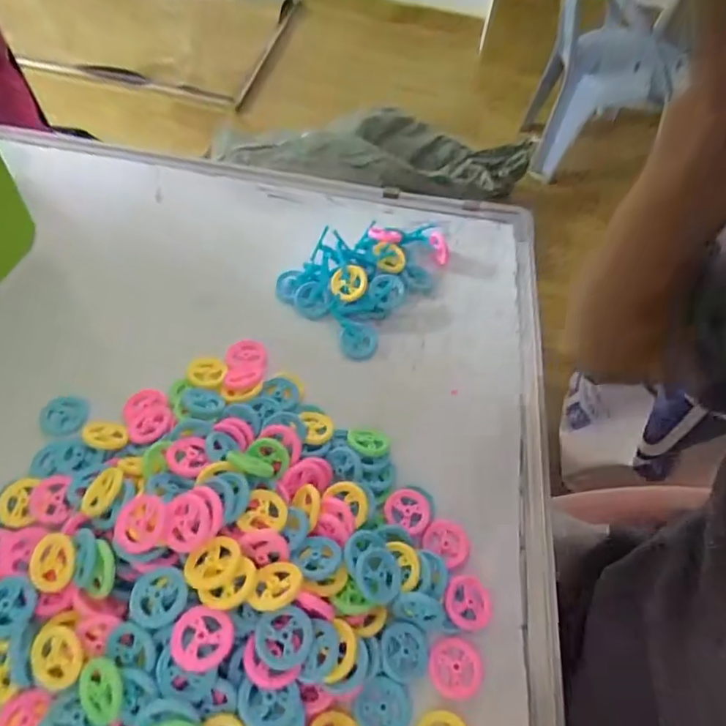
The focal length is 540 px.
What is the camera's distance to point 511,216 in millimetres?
538

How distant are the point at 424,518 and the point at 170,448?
0.165m

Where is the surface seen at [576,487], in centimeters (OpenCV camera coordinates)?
(32.6, 19.0, 82.8)

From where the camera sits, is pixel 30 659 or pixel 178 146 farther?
pixel 178 146

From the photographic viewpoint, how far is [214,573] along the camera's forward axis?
10.97 inches

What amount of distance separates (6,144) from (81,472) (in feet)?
1.243

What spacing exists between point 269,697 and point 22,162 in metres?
0.538

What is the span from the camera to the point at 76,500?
33.2cm

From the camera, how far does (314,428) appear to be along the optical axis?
372mm

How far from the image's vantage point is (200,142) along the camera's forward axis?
1.343 m

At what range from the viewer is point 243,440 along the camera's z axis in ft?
1.146

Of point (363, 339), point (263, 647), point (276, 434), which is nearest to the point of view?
point (263, 647)

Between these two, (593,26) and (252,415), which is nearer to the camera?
(252,415)

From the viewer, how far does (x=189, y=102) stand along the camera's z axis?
1323 mm

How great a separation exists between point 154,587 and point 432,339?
0.896 feet

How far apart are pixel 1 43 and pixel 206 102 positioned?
58.9 centimetres

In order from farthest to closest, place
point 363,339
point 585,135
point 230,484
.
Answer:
point 585,135
point 363,339
point 230,484

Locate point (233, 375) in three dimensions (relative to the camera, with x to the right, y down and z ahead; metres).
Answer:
(-0.094, 0.009, 0.393)

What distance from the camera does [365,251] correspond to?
0.456m

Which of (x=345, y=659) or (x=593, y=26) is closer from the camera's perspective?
(x=345, y=659)

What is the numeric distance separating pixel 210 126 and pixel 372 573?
126.8 cm

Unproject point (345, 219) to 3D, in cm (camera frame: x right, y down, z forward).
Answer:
(-1.7, -14.6, 54.8)

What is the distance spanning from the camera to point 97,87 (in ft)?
4.338
